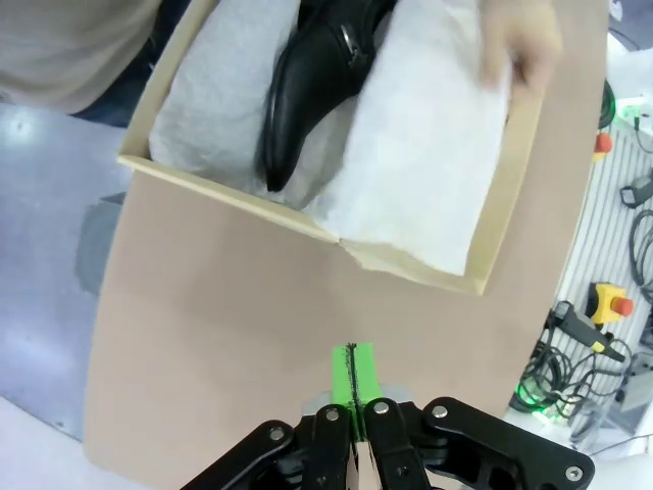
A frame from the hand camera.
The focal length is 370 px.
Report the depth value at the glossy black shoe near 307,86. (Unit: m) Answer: 0.328 m.
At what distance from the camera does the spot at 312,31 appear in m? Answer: 0.312 m.
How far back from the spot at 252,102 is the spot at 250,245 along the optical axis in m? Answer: 0.099 m.
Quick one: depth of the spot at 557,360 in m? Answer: 0.626 m.
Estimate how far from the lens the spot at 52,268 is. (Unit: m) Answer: 1.148 m.
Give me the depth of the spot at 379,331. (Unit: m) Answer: 0.459 m.
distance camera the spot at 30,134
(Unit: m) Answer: 1.049 m.
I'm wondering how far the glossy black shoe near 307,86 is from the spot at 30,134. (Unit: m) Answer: 1.435 m.
